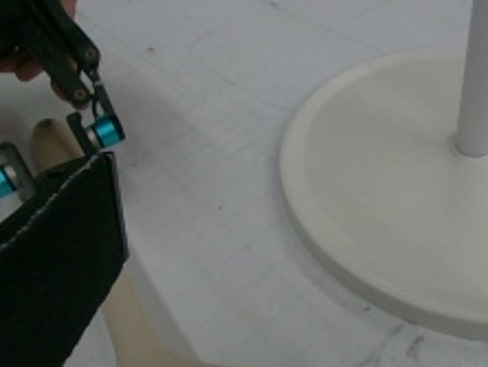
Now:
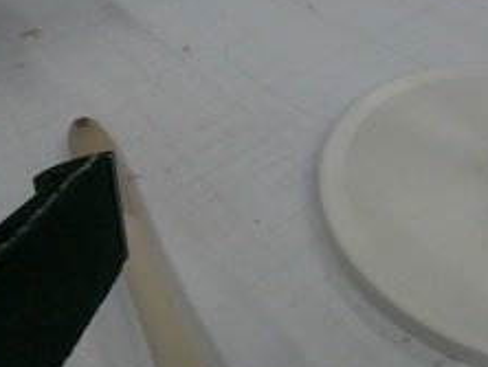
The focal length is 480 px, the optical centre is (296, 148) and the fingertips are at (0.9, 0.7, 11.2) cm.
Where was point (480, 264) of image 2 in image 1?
[436, 233]
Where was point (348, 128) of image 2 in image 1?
[308, 114]
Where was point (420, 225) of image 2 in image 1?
[379, 200]
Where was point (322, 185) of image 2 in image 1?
[283, 169]
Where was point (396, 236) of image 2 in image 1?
[355, 212]
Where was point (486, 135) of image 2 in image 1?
[441, 113]
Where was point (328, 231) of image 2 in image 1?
[290, 212]
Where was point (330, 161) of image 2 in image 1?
[291, 145]
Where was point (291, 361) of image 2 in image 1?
[254, 337]
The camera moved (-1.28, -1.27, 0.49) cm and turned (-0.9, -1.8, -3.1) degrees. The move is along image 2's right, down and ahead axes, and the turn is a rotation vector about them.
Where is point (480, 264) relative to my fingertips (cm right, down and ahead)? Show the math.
In image 1: (436, 233)
Lens distortion: small
Without the rotation = (436, 233) rotated by (0.9, 1.8, 3.1) degrees = (447, 234)
Shift in x = 447 - 480 = -33 px
Pixels from centre = 447 - 296 = 151 px
Depth = (focal length * move right - pixels from centre * move ahead) / shift = (480 * (-1.28) - 151 * 0.49) / (-33) = (-614.4 - 73.99) / (-33) = -688.39 / (-33) = 20.9 cm
Right of the camera = (x - centre x) * depth / focal length = (480 - 296) * 20.9 / 480 = 8.0 cm
Down from the camera = (y - centre y) * depth / focal length = (264 - 148) * 20.9 / 480 = 5.1 cm
Offset = (right, down, depth) - fingertips = (8.0, 5.1, 20.9) - (0.9, 0.7, 11.2) = (7.1, 4.4, 9.7) cm
Between the fingers? no
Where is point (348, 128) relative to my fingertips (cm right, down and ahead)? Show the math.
In image 1: (308, 114)
Lens distortion: small
Without the rotation = (308, 114) rotated by (0.9, 1.8, 3.1) degrees = (325, 107)
Shift in x = 325 - 348 = -23 px
Pixels from centre = 325 - 296 = 29 px
Depth = (focal length * move right - pixels from centre * move ahead) / shift = (480 * (-1.28) - 29 * 0.49) / (-23) = (-614.4 - 14.21) / (-23) = -628.61 / (-23) = 27.3 cm
Right of the camera = (x - centre x) * depth / focal length = (348 - 296) * 27.3 / 480 = 3.0 cm
Down from the camera = (y - centre y) * depth / focal length = (128 - 148) * 27.3 / 480 = -1.1 cm
Offset = (right, down, depth) - fingertips = (3.0, -1.1, 27.3) - (0.9, 0.7, 11.2) = (2.1, -1.8, 16.1) cm
Between the fingers? no
